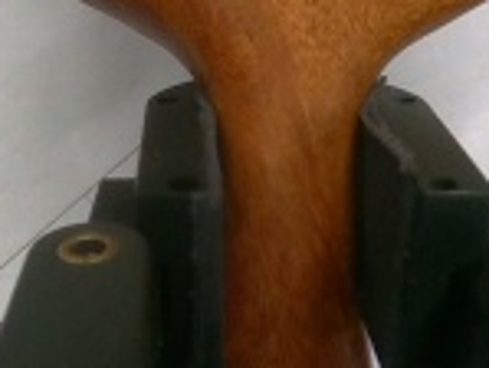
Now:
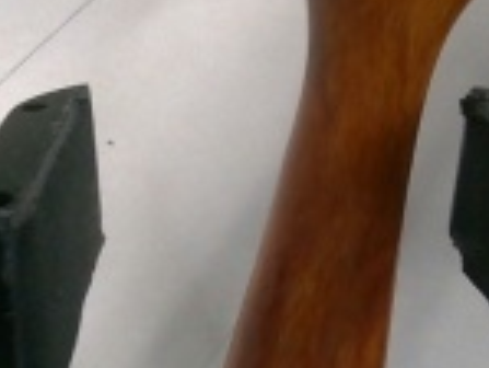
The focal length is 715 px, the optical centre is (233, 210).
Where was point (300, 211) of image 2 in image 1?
moved
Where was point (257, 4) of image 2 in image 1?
out of view
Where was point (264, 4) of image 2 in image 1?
out of view
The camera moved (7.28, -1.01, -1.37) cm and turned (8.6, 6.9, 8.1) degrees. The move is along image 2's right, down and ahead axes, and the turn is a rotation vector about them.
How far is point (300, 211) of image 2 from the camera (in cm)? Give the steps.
Same point in image 1: it moved, so can't triangulate
Depth by eye ≈ 10.2 cm
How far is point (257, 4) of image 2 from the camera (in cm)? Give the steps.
Same point in image 1: out of view, so can't triangulate
Depth by eye ≈ 22.4 cm
